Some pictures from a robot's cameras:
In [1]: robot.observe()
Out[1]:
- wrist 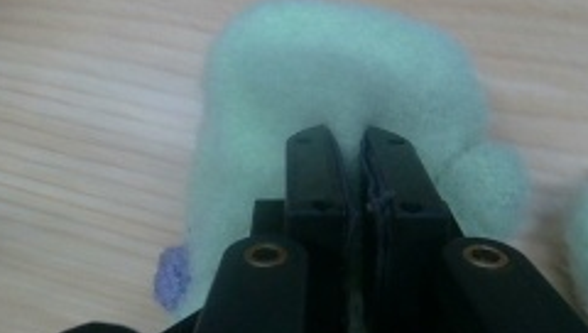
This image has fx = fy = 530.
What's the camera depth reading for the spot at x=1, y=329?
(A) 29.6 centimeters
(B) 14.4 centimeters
(B) 14.4 centimeters
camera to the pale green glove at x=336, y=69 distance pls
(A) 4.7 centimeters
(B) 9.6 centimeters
(B) 9.6 centimeters
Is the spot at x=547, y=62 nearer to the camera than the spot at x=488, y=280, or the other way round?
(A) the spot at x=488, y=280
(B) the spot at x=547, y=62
(A) the spot at x=488, y=280
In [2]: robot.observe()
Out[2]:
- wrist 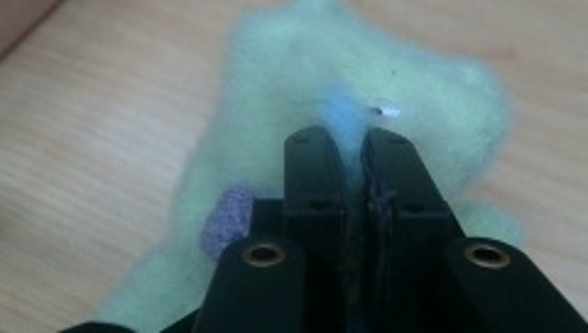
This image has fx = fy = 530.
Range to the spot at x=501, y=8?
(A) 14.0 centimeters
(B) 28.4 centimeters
(B) 28.4 centimeters
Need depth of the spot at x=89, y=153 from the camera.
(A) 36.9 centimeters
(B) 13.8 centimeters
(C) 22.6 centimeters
(C) 22.6 centimeters
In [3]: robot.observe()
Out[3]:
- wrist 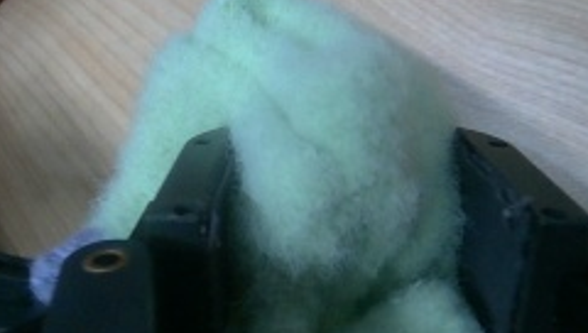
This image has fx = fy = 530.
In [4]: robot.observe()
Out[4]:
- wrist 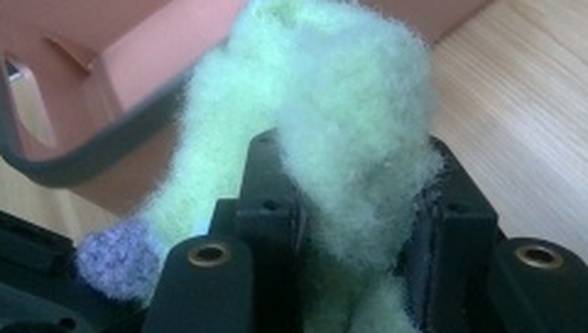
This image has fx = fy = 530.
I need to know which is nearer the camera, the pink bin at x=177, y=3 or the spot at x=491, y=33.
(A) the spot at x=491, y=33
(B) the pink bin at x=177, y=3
(A) the spot at x=491, y=33
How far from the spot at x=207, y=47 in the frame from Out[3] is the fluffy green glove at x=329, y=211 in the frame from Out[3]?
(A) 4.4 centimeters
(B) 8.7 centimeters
(A) 4.4 centimeters
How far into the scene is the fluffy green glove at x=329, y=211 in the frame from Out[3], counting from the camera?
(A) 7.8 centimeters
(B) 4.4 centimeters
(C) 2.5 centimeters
(A) 7.8 centimeters
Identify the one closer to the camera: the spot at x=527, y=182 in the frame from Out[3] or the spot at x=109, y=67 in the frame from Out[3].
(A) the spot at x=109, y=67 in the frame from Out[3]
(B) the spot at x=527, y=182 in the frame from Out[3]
(B) the spot at x=527, y=182 in the frame from Out[3]
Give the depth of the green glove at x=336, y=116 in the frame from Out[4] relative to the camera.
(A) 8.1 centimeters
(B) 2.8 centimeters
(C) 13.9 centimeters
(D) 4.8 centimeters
(A) 8.1 centimeters
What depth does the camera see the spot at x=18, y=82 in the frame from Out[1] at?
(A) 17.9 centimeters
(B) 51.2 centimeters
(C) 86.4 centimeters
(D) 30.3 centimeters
(A) 17.9 centimeters
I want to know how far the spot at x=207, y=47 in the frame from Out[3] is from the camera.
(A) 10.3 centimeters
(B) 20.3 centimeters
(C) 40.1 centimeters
(A) 10.3 centimeters
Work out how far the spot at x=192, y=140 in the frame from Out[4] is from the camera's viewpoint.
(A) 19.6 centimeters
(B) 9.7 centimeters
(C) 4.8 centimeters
(B) 9.7 centimeters
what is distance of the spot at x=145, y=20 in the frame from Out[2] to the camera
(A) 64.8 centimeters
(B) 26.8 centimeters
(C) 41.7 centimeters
(B) 26.8 centimeters
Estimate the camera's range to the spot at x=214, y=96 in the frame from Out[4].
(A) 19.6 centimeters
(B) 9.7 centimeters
(B) 9.7 centimeters
